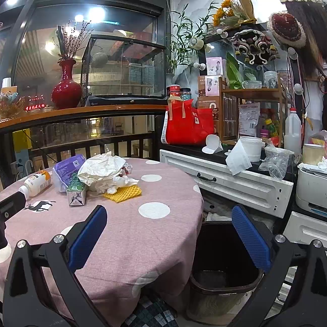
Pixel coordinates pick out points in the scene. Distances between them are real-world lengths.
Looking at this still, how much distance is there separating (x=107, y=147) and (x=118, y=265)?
1.326m

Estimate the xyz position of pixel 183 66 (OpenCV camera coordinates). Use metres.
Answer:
(0.177, -0.895, 1.217)

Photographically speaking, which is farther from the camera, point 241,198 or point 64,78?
point 64,78

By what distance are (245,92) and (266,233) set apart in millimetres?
785

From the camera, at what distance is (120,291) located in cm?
14.7

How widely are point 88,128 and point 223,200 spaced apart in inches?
50.27

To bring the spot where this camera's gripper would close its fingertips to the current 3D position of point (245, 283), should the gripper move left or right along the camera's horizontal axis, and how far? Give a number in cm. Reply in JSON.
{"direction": "right", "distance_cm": 25.6}

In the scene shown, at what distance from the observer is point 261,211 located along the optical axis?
56.4cm

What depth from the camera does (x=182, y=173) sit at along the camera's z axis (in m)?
0.562

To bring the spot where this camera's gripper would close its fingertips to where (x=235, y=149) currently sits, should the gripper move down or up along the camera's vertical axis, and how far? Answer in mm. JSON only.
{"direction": "up", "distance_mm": 95}

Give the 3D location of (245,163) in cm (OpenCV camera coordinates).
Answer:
(31.8, 0.0, 54.3)

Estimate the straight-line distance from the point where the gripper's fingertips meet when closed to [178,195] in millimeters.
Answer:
281

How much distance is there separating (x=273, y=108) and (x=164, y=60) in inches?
34.95

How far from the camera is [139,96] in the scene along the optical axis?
0.961m

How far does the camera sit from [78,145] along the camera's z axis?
4.005ft

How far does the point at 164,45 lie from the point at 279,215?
5.320 ft

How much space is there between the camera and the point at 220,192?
0.659 metres

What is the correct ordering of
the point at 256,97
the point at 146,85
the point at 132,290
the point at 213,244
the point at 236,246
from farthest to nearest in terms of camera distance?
the point at 146,85 > the point at 256,97 > the point at 213,244 > the point at 236,246 > the point at 132,290

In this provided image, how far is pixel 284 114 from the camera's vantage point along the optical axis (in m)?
0.621

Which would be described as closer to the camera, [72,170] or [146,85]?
[72,170]

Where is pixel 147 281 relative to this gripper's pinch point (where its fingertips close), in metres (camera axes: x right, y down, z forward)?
(-0.032, 0.131, 0.044)

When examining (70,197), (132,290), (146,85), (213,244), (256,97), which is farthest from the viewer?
(146,85)

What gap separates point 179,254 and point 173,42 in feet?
5.009

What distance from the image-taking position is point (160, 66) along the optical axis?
1073 mm

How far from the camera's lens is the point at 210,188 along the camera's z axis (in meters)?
0.703

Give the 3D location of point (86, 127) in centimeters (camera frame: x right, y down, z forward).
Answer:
(-72.1, -33.5, 129.8)
